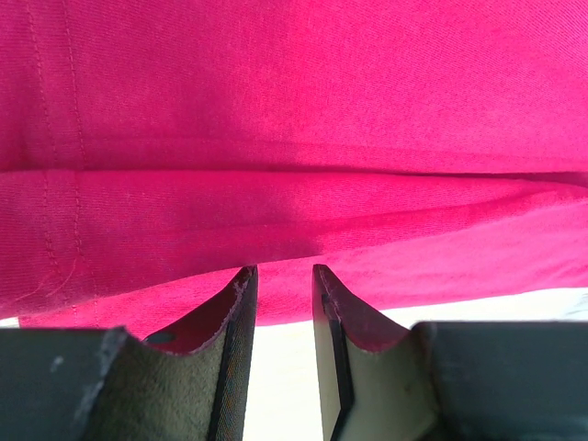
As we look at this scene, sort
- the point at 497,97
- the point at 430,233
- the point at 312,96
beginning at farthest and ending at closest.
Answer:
1. the point at 430,233
2. the point at 497,97
3. the point at 312,96

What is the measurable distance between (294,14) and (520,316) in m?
0.35

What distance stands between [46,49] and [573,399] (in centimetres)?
11.5

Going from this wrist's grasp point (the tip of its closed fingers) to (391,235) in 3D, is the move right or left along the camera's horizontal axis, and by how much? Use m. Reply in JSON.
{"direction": "right", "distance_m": 0.047}

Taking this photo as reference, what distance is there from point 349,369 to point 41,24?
3.91 inches

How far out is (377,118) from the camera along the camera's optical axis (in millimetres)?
135

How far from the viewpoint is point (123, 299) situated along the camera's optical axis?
0.473 ft

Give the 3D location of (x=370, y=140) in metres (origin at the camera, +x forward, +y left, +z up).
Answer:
(0.140, -0.029, 0.032)

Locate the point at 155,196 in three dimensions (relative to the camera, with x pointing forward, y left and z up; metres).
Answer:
(0.116, 0.045, 0.009)

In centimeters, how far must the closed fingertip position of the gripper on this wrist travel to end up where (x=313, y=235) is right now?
1.7

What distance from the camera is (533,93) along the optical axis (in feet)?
0.51

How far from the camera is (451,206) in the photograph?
174 mm

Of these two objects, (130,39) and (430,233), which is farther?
(430,233)

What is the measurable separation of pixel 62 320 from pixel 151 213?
0.208ft

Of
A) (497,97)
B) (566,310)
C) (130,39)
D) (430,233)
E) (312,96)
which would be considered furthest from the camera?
(566,310)

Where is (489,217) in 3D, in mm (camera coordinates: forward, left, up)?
(184, -100, 3)

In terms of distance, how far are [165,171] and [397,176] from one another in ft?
0.31

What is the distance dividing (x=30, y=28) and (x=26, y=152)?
0.03 metres

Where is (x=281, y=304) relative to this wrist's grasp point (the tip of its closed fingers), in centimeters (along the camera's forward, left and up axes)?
(3.1, 0.3, -2.3)

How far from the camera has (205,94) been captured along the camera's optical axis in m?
0.11

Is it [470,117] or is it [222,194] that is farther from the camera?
[470,117]

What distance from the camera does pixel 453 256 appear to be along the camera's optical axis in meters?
0.21

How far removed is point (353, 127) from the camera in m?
0.13

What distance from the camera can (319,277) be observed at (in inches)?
4.87

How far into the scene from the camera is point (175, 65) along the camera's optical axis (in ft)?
0.32

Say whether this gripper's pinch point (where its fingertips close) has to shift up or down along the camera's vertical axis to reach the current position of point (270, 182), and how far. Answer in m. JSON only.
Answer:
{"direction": "up", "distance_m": 0.033}
